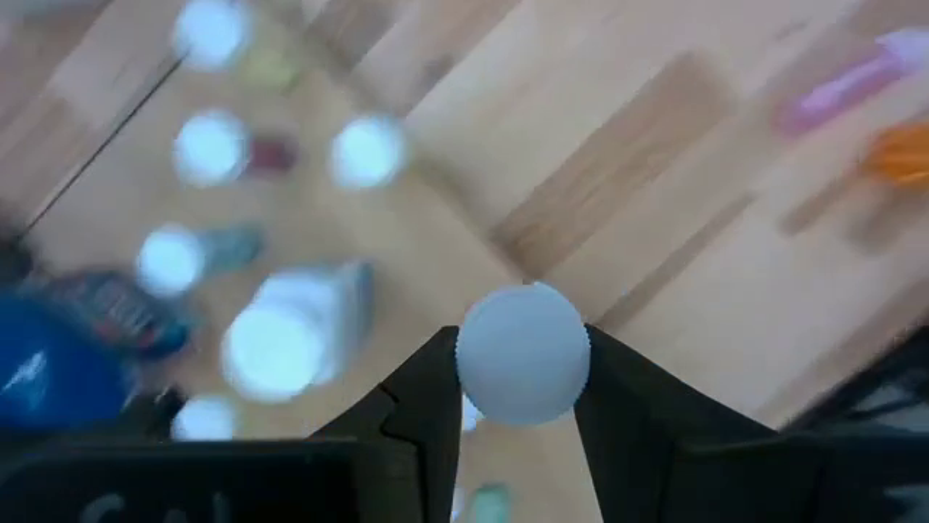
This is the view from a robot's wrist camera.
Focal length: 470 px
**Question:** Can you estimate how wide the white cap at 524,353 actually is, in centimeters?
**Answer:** 2.5

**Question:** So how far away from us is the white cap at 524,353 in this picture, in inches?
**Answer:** 3.5

